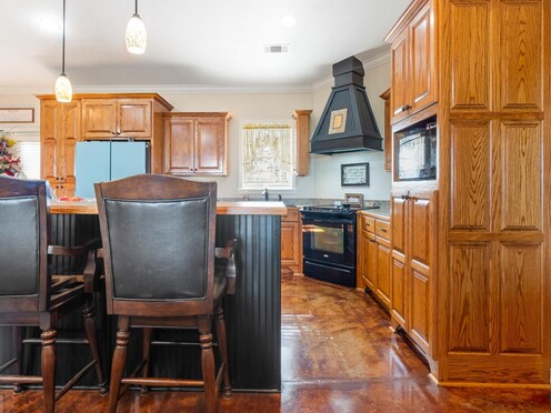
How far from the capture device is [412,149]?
7.29 ft

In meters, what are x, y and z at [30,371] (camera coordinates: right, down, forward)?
(-1.36, 0.91, 1.80)

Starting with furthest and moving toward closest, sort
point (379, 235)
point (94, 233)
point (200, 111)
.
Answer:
1. point (200, 111)
2. point (379, 235)
3. point (94, 233)

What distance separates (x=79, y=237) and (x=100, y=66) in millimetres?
3191

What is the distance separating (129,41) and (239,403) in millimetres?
2097

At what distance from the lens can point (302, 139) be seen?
469 cm

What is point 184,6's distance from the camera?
2.75 metres

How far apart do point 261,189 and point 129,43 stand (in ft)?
10.6

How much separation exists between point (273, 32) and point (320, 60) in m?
0.92

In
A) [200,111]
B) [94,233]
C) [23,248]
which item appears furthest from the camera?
[200,111]

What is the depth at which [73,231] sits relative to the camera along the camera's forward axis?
177 cm

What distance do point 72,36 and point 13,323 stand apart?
122 inches

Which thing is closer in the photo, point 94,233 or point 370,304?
point 94,233

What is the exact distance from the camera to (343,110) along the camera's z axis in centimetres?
403

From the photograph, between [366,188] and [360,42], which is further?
[366,188]

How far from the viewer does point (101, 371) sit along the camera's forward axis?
5.65 ft

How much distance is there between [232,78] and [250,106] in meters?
0.52

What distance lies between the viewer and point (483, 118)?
1822 mm

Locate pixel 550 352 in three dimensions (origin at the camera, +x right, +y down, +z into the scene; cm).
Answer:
(151, 80, 185)

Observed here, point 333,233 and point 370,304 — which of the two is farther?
point 333,233

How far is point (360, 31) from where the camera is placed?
3.27 meters

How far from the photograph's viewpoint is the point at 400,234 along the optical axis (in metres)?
2.40

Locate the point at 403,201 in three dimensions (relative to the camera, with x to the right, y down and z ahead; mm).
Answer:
(903, -38, 2314)
